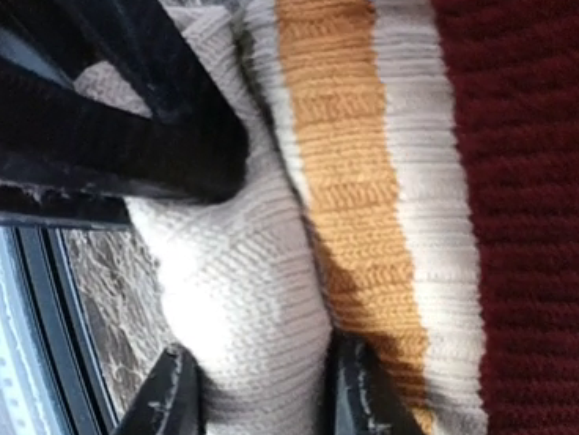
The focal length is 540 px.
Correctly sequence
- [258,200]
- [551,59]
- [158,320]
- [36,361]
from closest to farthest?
[551,59] → [258,200] → [158,320] → [36,361]

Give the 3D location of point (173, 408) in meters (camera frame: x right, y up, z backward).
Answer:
(-0.014, -0.024, -0.063)

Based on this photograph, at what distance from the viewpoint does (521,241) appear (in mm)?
65

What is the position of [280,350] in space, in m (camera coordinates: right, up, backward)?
(-0.001, -0.019, -0.076)

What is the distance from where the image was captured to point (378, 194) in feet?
0.246

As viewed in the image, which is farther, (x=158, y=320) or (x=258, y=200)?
(x=158, y=320)

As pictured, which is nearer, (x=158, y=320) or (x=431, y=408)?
(x=431, y=408)

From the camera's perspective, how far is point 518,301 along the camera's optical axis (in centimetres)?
6.6

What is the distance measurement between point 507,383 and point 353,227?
3.1 cm

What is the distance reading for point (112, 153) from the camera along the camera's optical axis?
0.064 metres

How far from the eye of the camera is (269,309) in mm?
75

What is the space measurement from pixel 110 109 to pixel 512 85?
51 mm

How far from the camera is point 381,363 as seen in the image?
7.4 cm

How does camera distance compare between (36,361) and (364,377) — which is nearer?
(364,377)

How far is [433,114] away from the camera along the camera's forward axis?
0.070m

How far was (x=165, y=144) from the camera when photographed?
0.072 metres

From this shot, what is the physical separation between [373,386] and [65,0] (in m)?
0.070

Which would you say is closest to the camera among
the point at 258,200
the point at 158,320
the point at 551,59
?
the point at 551,59

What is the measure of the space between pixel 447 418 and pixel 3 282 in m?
0.203

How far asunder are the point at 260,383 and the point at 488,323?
33 millimetres

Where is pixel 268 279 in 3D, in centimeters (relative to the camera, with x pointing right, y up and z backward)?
(-0.3, -0.9, -7.6)

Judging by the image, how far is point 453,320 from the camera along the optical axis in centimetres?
7.2
